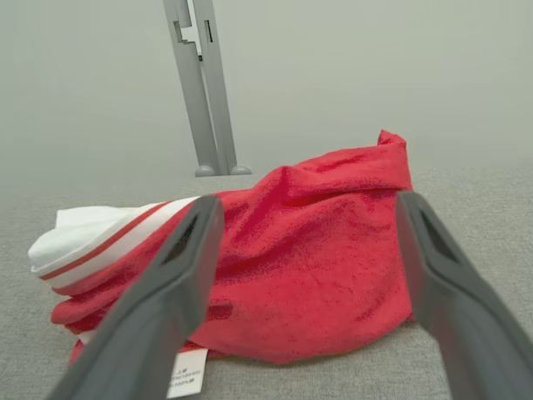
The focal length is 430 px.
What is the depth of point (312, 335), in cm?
24.2
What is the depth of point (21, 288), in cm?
32.3
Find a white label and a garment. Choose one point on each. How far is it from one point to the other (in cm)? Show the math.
White label: at (185, 382), depth ≈ 23.0 cm
Garment: at (311, 298), depth ≈ 24.8 cm
Gap across the image ≈ 7.9 cm
Depth gap = 24.8 - 23.0 = 1.8 cm
Total distance = √(gap across the image² + depth gap²) = √(7.9² + 1.8²) = 8.1 cm
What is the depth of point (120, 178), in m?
0.84
